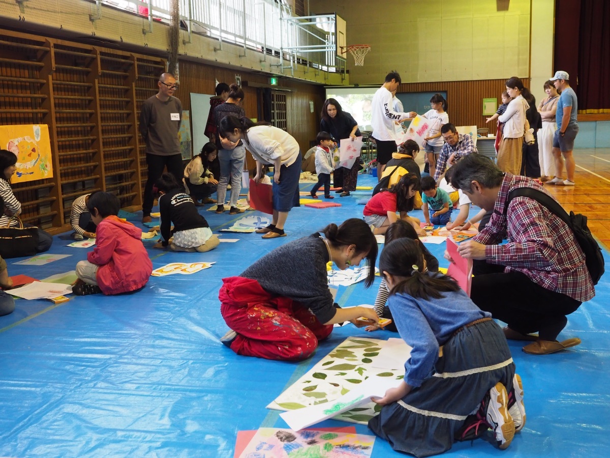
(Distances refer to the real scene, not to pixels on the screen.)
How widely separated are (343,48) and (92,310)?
43.8 feet

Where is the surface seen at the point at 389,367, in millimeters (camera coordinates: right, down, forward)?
(370, 604, 2453)

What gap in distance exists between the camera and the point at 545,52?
15.2 metres

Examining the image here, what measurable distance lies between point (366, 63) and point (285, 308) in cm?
1496

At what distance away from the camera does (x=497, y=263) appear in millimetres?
2512

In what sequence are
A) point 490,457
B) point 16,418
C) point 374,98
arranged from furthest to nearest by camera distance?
1. point 374,98
2. point 16,418
3. point 490,457

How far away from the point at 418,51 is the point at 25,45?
505 inches

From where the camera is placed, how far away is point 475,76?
1581 cm

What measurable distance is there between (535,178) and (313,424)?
7.17 m

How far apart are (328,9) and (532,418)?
53.1 ft

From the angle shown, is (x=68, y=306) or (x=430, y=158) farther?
(x=430, y=158)

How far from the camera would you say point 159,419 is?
2.14m

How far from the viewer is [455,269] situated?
8.93ft

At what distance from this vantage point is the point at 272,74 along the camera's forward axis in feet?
38.1

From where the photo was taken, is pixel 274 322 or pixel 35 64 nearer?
pixel 274 322

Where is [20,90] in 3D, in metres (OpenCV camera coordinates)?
(-2.85, -1.38, 5.62)

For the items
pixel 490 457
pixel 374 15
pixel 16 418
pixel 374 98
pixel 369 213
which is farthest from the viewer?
pixel 374 15

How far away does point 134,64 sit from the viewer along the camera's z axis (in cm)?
715

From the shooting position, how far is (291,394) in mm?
2277

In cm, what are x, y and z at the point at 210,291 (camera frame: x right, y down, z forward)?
(-64, 42, 381)

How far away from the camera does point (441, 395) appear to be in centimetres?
186

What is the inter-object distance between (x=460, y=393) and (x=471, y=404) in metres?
0.05

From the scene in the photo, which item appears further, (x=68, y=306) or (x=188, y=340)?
(x=68, y=306)
